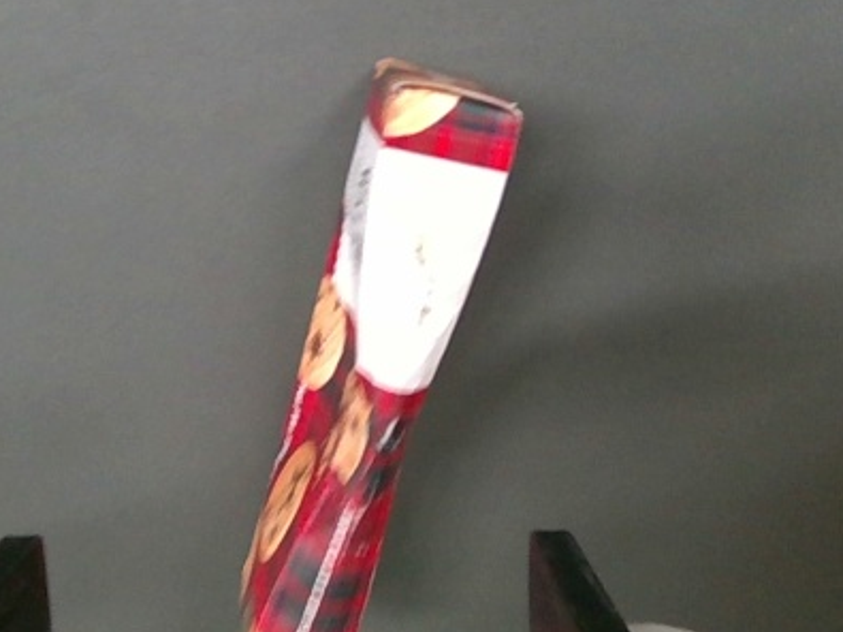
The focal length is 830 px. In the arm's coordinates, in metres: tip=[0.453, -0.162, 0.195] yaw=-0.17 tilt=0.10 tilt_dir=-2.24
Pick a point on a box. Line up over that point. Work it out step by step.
Box: at (370, 387)
Spot straight below the gripper: (331, 293)
Gap right in the picture ≈ 0.016 m
Gap up in the picture ≈ -0.010 m
Picture right, in the arm's axes = (cos(yaw), sin(yaw)) = (cos(-0.17), sin(-0.17)) = (0.986, -0.169)
Picture up, in the arm's axes = (-sin(yaw), cos(yaw)) = (0.169, 0.986)
Move = gap right × picture right + gap up × picture up = 0.016 × (0.986, -0.169) + (-0.010) × (0.169, 0.986) = (0.014, -0.013) m
Target = tip + move = (0.453, -0.162) + (0.014, -0.013) = (0.467, -0.175) m
Distance to move = √(0.014² + (-0.013)²) = 0.019 m
Lined up to begin with (within 0.02 m)? 0.019 < 0.02, so yes
